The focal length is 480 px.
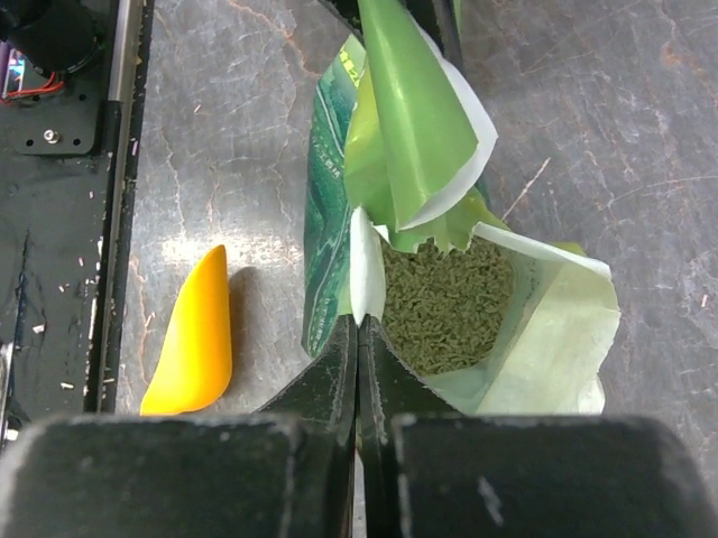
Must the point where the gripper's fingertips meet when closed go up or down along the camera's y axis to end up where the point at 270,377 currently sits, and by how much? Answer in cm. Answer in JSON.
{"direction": "down", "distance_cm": 6.3}

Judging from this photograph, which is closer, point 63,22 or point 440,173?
point 440,173

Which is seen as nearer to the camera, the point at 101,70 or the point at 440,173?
the point at 440,173

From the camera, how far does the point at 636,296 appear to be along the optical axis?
13.99 inches

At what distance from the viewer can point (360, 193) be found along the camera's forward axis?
15.1cm

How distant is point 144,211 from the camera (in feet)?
1.292

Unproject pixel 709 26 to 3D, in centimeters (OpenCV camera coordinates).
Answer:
(28.9, -20.0, 39.1)

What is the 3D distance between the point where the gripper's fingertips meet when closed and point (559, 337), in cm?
6.4

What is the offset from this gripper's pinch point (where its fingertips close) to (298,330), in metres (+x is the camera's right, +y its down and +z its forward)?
(-0.045, 0.028, 0.218)

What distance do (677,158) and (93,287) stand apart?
18.51 inches

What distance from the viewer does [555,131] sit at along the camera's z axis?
38.3 cm

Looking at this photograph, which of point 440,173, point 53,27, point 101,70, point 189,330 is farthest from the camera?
point 101,70

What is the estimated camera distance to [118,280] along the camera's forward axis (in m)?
0.385

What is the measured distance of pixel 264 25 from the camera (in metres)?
0.418

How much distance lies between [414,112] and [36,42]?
1.306ft

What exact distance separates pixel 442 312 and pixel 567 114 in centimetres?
19.5

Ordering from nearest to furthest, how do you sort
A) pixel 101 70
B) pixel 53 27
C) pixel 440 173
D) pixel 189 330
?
pixel 440 173
pixel 189 330
pixel 53 27
pixel 101 70

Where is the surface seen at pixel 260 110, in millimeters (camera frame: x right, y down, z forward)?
(-81, -132, 403)

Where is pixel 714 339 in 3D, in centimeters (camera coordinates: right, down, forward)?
(25.9, 5.1, 34.6)

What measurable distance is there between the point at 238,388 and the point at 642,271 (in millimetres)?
315

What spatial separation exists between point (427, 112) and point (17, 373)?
1.348 feet

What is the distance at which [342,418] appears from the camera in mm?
77

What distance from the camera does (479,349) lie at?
33.2 cm

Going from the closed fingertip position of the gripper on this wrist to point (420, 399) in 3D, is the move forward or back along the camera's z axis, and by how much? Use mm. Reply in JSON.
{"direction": "back", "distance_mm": 65}

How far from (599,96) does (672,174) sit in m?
0.084

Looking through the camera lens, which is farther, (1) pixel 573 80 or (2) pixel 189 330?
(1) pixel 573 80

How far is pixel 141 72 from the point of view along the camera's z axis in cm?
41.7
